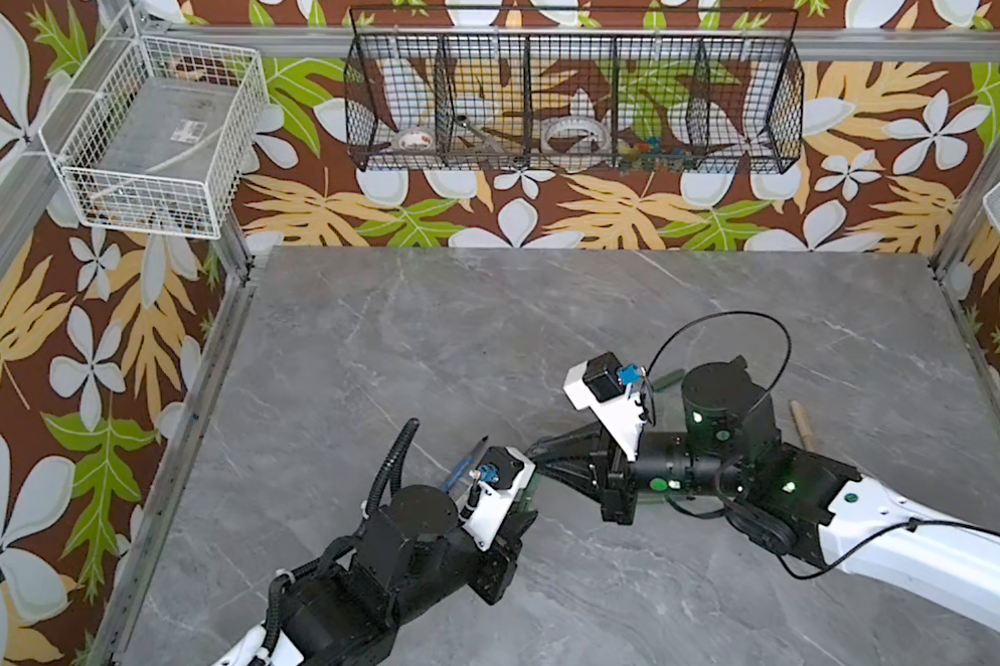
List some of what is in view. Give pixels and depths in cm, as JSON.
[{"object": "black wire basket", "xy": [478, 88], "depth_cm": 101.5}]
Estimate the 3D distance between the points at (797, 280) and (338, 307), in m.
0.755
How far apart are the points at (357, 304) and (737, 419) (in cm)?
76.9
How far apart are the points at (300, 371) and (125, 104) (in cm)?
41.6
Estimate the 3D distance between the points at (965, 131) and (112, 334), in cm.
120.0
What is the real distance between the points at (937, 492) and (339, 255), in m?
0.981
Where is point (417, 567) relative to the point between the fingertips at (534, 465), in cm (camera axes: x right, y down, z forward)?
-9.2, 6.2, -11.9
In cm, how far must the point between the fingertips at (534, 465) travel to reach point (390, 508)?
16.9
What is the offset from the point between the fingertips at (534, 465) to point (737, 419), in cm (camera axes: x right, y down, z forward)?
16.2, -6.1, -13.9
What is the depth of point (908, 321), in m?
1.157
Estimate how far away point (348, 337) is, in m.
1.136
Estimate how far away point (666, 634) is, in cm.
85.6
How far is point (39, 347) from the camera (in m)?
0.782
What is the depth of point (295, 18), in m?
0.939
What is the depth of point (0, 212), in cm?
70.3
